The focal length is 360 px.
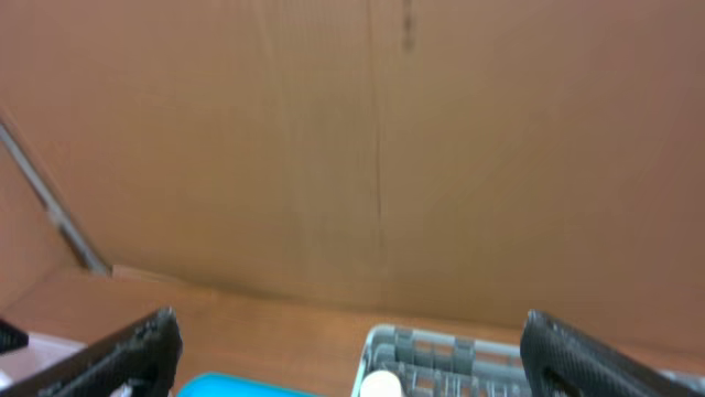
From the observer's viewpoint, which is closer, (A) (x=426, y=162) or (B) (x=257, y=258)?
(A) (x=426, y=162)

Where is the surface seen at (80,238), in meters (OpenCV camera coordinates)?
(-0.705, 0.110, 0.929)

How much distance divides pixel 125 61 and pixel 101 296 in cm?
61.2

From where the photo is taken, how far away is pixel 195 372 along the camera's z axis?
0.674 metres

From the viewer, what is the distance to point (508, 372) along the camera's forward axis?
54.8 centimetres

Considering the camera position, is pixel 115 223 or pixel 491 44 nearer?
pixel 491 44

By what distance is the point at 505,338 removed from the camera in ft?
2.154

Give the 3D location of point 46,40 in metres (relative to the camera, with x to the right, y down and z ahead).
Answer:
(-0.521, -0.270, 0.609)

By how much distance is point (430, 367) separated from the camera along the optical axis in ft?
1.970

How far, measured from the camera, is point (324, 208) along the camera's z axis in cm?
64.4

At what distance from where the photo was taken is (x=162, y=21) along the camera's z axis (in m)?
0.529

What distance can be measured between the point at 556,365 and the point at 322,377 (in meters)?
0.635

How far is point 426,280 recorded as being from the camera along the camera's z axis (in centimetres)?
67.4

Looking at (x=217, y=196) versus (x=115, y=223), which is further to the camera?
(x=115, y=223)

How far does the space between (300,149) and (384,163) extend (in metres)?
0.142

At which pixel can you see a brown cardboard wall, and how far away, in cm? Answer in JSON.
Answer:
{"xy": [375, 145], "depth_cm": 55.1}

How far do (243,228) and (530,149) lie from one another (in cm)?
53.5

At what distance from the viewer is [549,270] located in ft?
1.937
